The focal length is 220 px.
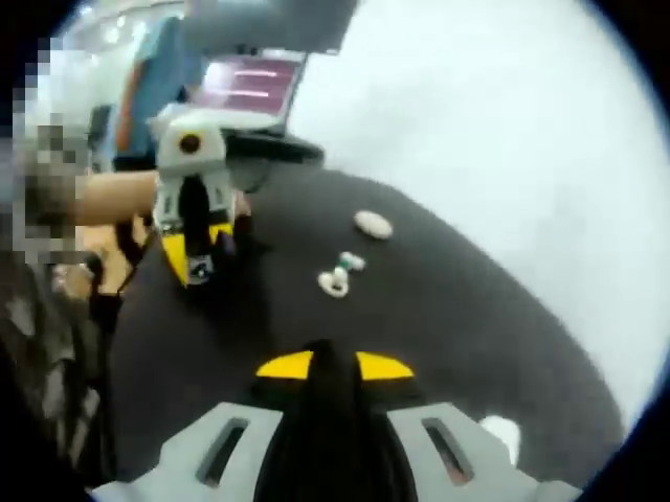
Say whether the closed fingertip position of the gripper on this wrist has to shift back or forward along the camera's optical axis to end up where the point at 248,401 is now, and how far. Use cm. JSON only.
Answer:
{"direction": "back", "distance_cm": 7.1}

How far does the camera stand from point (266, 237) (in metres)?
0.25

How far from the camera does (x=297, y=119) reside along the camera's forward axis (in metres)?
1.78

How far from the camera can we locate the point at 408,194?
769 millimetres

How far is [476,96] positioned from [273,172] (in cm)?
66.4

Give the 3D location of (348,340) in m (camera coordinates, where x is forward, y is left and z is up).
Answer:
(0.160, -0.009, -0.068)

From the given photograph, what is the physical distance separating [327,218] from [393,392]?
30.5 centimetres

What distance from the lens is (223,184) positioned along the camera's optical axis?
20.7 cm

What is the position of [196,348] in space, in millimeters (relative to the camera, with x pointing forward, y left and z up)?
(114, 91, -64)

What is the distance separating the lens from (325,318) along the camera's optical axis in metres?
0.17

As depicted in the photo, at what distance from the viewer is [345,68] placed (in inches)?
42.18

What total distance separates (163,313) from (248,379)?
8.3 cm

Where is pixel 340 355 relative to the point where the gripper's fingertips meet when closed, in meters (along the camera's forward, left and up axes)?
(0.019, 0.008, -0.019)

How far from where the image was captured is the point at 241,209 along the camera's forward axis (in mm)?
263

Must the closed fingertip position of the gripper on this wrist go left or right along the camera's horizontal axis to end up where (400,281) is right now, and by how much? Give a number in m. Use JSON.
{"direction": "right", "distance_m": 0.065}

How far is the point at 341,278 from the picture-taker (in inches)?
8.14

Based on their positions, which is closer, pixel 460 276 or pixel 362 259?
pixel 362 259

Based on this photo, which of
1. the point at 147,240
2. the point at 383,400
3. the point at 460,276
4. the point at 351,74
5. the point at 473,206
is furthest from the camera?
the point at 351,74

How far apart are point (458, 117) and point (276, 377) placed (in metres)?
0.79

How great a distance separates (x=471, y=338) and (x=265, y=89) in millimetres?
812

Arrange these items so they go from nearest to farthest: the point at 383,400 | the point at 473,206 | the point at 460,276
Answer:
the point at 383,400, the point at 460,276, the point at 473,206

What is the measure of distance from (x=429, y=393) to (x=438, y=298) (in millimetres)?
136

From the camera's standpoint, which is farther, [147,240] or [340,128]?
[340,128]

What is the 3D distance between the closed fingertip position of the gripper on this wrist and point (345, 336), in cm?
3.7

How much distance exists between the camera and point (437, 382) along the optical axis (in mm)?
138

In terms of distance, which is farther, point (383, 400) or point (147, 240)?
point (147, 240)

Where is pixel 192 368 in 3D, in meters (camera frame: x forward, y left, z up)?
(0.101, 0.088, -0.072)
